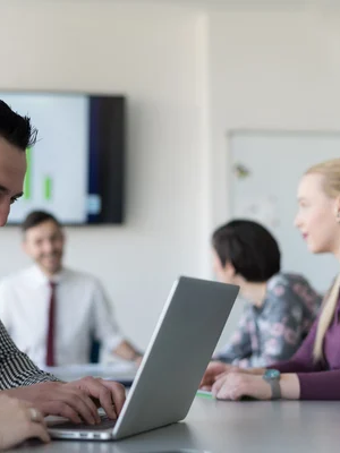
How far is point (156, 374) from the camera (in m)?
1.440
